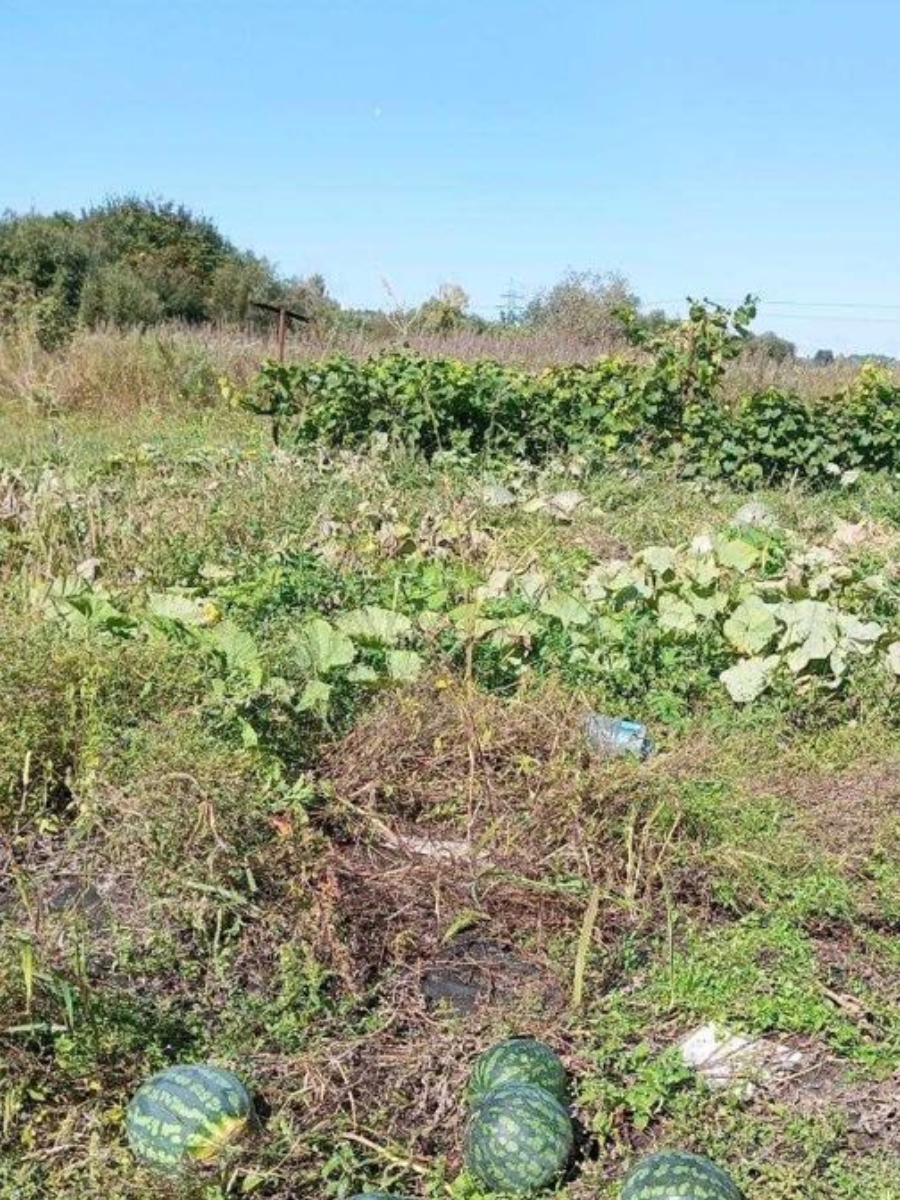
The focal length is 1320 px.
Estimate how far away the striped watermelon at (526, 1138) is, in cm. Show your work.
Edge pixels: (519, 1082), (519, 1195)
True span: about 23.3 cm
Apparent span = 1195 - 1082 = 113 px
Depth = focal length * true span / apparent span = 1320 * 23.3 / 113 = 272.2 cm
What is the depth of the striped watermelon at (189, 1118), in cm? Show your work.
Edge pixels: (124, 1118), (252, 1118)
True span: about 26.0 cm
Apparent span = 252 - 124 = 128 px
Depth = focal length * true span / apparent span = 1320 * 26.0 / 128 = 268.1 cm
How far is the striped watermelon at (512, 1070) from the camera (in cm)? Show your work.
Edge pixels: (469, 1076), (568, 1078)
True span: about 22.3 cm
Apparent span = sqrt((568 - 469)^2 + (1078 - 1076)^2) = 99 px
Depth = focal length * true span / apparent span = 1320 * 22.3 / 99 = 297.3 cm
